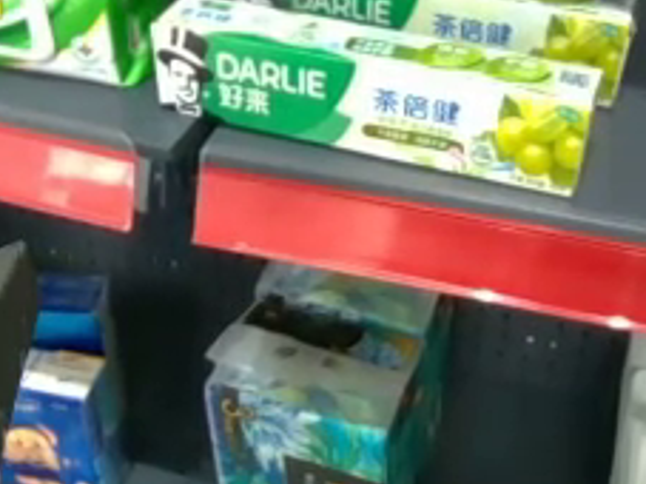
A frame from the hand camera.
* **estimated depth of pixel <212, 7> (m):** 0.472
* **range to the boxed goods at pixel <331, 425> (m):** 0.590
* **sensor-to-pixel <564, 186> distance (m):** 0.432
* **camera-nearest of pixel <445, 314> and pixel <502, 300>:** pixel <502, 300>
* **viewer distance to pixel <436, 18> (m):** 0.500
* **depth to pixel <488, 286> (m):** 0.430
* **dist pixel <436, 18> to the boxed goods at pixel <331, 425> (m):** 0.256
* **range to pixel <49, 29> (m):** 0.475
